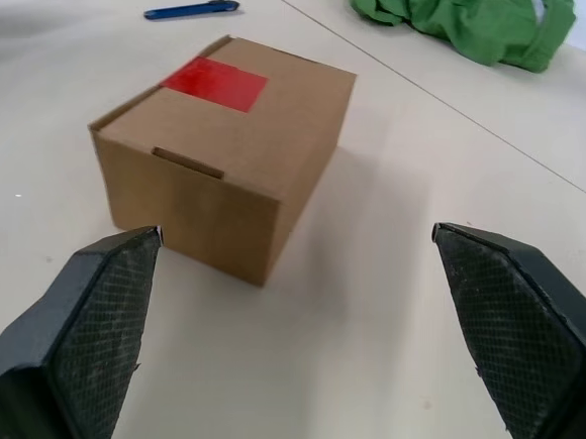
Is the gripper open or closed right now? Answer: The gripper is open, with its two fingers spread apart.
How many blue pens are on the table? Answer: One blue pen.
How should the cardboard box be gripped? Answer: Gently by its sides, without crushing it.
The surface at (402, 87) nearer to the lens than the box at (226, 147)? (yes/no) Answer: no
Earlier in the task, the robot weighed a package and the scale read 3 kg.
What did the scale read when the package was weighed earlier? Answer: 3 kg.
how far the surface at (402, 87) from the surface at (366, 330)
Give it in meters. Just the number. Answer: 0.30
